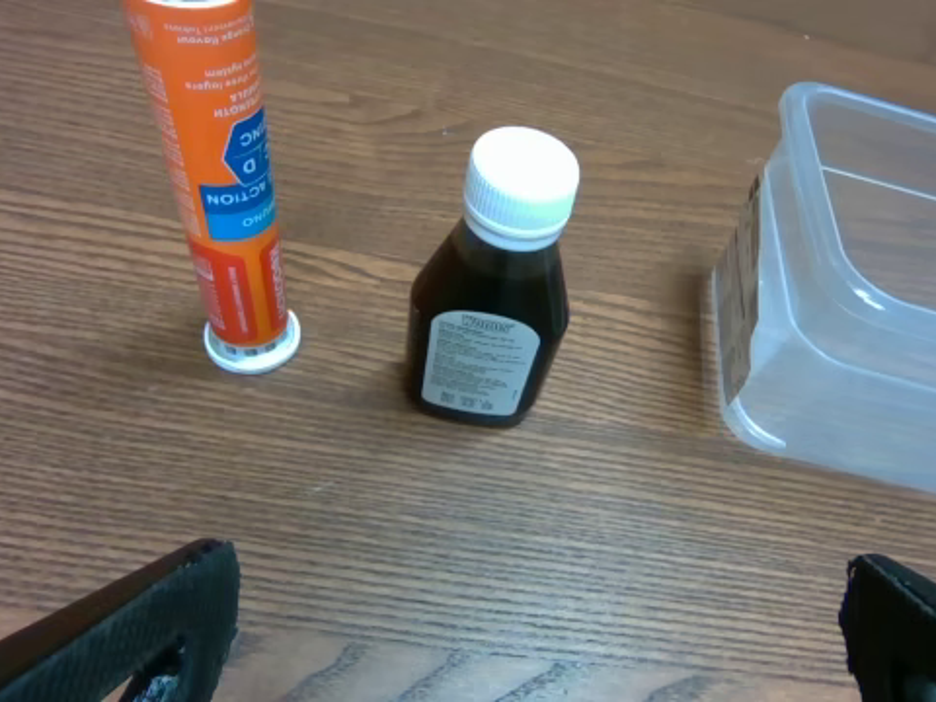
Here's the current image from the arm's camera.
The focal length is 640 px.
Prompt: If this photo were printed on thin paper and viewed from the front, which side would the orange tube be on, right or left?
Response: left

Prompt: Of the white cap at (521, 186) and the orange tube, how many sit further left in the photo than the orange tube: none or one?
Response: none

